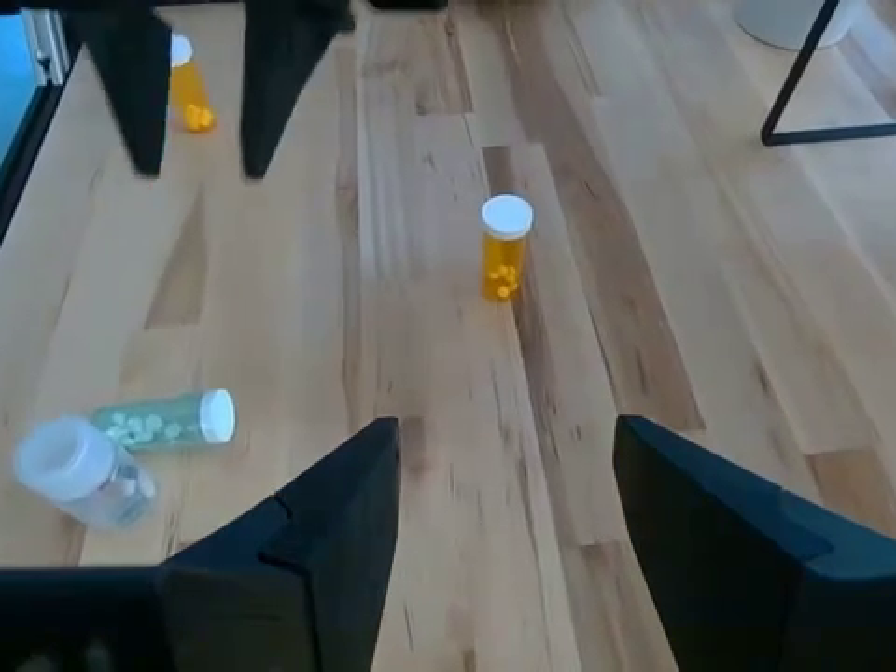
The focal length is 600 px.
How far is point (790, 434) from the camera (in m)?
0.308
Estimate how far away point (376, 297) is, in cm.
35.5
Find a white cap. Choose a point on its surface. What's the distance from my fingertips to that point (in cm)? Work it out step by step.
Where the fingertips would meet: pixel (519, 440), depth ≈ 10.9 cm
White cap: pixel (508, 215), depth ≈ 30.9 cm
Forward = object depth - fingertip depth = 30.9 - 10.9 = 20.0 cm
Right of the fingertips ≈ 1.4 cm
Down from the fingertips ≈ -8.1 cm
Straight-line distance = sqrt(forward^2 + right^2 + down^2) = sqrt(20.0^2 + 1.4^2 + (-8.1)^2) = 21.6 cm
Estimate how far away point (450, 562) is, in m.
0.273
